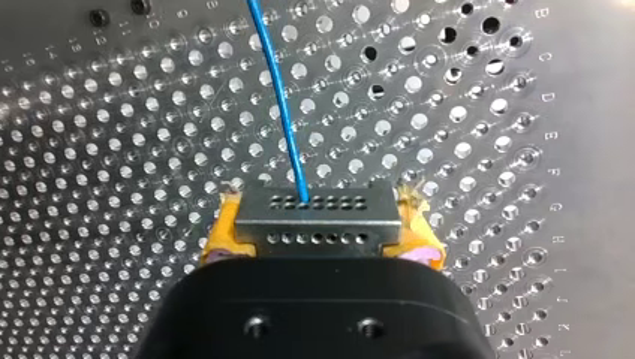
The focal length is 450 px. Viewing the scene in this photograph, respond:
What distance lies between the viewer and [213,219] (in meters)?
0.313

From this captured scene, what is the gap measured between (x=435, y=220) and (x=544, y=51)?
108 mm

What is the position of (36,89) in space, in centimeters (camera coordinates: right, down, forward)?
(-19.0, -6.5, 30.6)

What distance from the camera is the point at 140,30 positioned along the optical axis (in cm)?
26.9

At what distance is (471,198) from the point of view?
0.848 ft

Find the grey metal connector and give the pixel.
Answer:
(316, 211)

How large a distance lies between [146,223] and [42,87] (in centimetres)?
11.5

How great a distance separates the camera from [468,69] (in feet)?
0.756

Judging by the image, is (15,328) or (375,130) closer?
(375,130)

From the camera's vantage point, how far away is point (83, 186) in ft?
1.087

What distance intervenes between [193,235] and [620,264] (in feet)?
0.880

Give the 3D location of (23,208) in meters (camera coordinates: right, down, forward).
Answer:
(-0.232, 0.019, 0.358)

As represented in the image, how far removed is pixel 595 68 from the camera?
8.48 inches

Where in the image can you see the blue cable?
(280, 96)

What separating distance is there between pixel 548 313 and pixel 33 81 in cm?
36.6

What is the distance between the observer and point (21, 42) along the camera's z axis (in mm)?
294

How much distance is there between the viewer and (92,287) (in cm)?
37.4

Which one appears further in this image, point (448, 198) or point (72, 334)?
point (72, 334)

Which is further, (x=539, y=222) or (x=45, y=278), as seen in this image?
(x=45, y=278)
